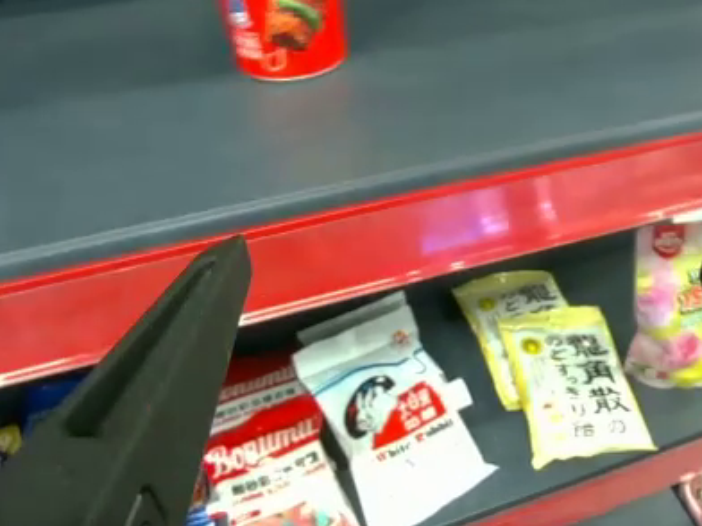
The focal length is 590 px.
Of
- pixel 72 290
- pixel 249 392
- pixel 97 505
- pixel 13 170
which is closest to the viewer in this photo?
pixel 97 505

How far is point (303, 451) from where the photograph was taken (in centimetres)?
56.2

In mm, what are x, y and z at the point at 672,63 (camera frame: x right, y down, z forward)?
(182, -114, 316)

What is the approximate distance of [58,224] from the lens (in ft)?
0.857

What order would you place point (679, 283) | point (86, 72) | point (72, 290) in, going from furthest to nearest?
point (679, 283) → point (86, 72) → point (72, 290)

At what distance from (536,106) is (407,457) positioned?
0.386 metres

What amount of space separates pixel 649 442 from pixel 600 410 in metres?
0.058

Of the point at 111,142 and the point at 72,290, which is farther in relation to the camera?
the point at 111,142

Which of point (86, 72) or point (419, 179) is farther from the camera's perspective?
point (86, 72)

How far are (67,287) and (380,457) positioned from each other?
39.1cm

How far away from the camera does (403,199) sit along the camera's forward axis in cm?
25.6

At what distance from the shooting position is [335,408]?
59.3cm

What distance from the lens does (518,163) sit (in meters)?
0.262

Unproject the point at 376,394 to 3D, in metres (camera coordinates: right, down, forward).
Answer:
(0.028, 0.136, 0.598)

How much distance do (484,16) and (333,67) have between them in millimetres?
118

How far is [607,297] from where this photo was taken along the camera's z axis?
0.706 metres

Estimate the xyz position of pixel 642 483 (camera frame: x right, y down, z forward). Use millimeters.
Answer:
(305, 233, 572)

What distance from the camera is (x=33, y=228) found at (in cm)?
26.2

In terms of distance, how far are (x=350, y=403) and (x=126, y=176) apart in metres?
0.372

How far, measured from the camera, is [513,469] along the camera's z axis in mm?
569

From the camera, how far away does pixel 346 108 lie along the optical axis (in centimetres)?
31.2

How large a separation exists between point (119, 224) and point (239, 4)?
14.6cm
